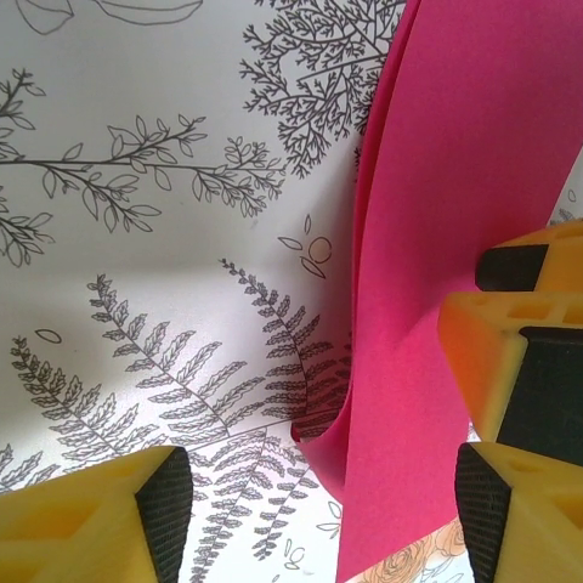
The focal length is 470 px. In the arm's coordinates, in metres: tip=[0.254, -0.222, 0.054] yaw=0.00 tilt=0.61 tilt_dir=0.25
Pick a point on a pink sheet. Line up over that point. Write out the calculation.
Pink sheet: pixel (492, 91)
Where the gripper would land: (235, 383)
Error right in the picture ≈ 0.089 m
Error up in the picture ≈ 0.074 m
Picture right, in the arm's axes = (cos(yaw), sin(yaw)) = (cos(0.00), sin(0.00)) = (1.000, 0.000)
Picture up, in the arm's axes = (-sin(yaw), cos(yaw)) = (0.000, 1.000)
Move = error right × picture right + error up × picture up = 0.089 × (1.000, 0.000) + 0.074 × (0.000, 1.000) = (0.089, 0.074) m
Goal = tip + move = (0.254, -0.222) + (0.089, 0.074) = (0.343, -0.148) m
Distance to move = √(0.089² + 0.074²) = 0.116 m
Lined up before moving (within 0.02 m)? 0.116 ≥ 0.02, so no
